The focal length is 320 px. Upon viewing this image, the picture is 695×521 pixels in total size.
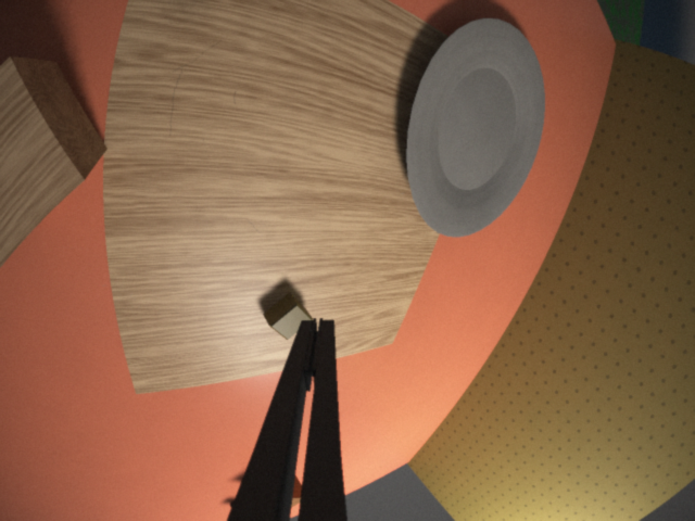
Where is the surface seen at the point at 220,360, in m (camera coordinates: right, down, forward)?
(-0.101, 0.080, 0.231)

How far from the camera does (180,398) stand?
0.228 meters

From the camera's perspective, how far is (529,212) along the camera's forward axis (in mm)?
387

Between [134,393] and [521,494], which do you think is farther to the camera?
[521,494]

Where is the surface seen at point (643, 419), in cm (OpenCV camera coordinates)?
(52.4, 28.2, 33.3)

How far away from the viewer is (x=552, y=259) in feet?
1.668

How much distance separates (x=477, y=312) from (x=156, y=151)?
0.453 m

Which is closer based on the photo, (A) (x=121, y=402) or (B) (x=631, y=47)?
(A) (x=121, y=402)

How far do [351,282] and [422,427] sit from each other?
1.890 ft

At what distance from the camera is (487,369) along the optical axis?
25.00 inches

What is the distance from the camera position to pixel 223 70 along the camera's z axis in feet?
0.432

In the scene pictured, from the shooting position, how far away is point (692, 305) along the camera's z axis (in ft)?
0.923

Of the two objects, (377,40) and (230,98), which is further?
(377,40)

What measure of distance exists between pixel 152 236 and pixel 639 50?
2.377ft

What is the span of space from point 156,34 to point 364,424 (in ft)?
1.713

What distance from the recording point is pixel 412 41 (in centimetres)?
17.4

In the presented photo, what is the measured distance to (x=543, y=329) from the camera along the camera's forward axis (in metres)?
0.525
